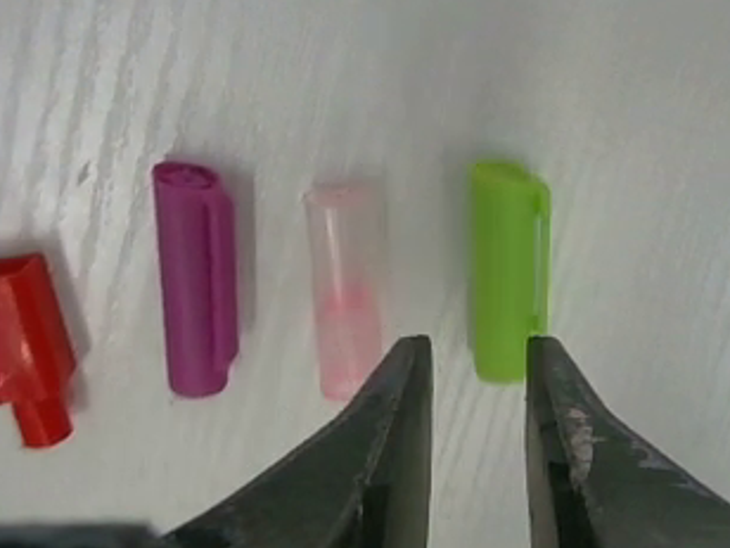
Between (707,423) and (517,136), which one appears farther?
(707,423)

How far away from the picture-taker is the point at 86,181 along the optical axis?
16.7 centimetres

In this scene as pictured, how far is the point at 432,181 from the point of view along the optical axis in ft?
0.552

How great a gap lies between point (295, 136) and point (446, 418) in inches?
2.49

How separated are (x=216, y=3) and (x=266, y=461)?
0.286 feet

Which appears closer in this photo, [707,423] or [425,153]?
[425,153]

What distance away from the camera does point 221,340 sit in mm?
169

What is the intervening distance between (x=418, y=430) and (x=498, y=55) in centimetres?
7.4

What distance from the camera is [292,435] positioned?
185 mm

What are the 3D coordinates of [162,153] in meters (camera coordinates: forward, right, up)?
(0.166, -0.035, 0.021)

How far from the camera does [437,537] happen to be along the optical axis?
0.194m

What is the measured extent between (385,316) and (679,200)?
0.060m

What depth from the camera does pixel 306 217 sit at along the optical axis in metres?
0.169

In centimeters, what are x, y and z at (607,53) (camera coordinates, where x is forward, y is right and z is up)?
(16.1, 4.4, 4.0)

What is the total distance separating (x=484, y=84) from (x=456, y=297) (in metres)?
0.041

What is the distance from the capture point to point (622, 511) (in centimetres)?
8.0

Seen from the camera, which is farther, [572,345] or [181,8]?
[572,345]

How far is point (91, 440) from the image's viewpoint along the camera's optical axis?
18.4cm

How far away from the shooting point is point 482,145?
0.166 meters

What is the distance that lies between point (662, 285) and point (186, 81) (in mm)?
96

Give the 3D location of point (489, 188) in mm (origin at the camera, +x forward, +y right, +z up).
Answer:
(162, 22, 15)
